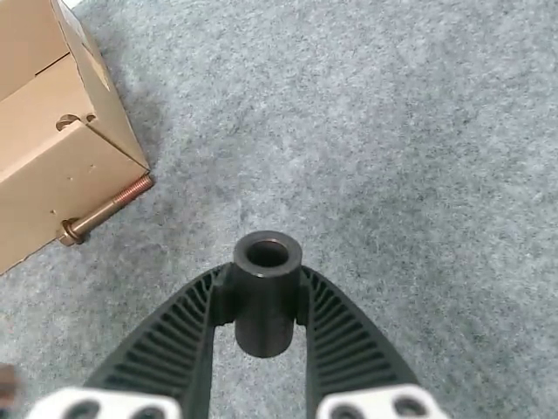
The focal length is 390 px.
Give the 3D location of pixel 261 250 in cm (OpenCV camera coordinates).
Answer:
(-0.8, 1.3, 12.4)

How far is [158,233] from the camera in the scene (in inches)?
10.65

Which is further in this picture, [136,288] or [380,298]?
[136,288]

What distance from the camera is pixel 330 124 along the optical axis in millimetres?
264

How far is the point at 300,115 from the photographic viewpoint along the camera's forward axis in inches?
10.77

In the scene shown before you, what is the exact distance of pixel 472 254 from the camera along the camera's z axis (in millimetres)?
208

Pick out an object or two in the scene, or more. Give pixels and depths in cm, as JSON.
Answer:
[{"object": "spare bolt", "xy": [105, 213], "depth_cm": 28.4}]

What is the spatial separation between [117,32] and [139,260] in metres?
0.234

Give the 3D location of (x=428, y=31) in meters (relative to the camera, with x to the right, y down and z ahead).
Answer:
(0.097, -0.122, 0.270)

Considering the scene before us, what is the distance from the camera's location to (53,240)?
297 millimetres

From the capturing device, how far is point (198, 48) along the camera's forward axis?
32.9cm

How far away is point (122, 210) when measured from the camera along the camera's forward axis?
0.288 m

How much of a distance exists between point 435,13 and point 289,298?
24.8 centimetres

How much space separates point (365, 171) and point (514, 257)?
9.3 cm

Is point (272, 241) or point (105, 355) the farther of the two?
point (105, 355)

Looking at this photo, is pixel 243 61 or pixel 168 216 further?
pixel 243 61

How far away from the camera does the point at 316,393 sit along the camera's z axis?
0.081 meters

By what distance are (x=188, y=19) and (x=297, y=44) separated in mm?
113
